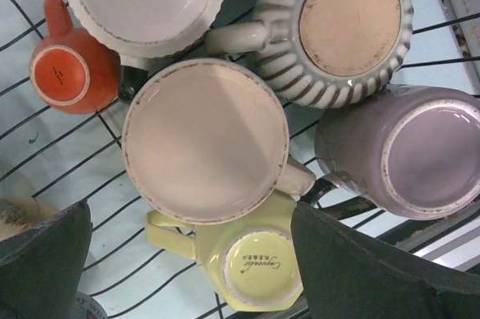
Q: Split the photo with one vertical cut so the upturned cream cup at (204, 142) and the mauve cup at (415, 150) land in different parts: is the upturned cream cup at (204, 142) in the right or left part?
A: Left.
Q: If the yellow-green cup at (257, 263) and the mauve cup at (415, 150) were packed into a tray keeping their left-to-right order from the photo, which end would the yellow-green cup at (257, 263) go in, right or left?
A: Left.
Q: Seen from the wrist camera, if the gripper carried a box over to the ribbed cup at (346, 36), which way would the gripper move, left or right?
A: Right.
Q: I want to add a text label beside the ribbed cup at (346, 36) on its side away from the gripper. Should it go to the left or right of the ribbed cup at (346, 36)?
A: Right.
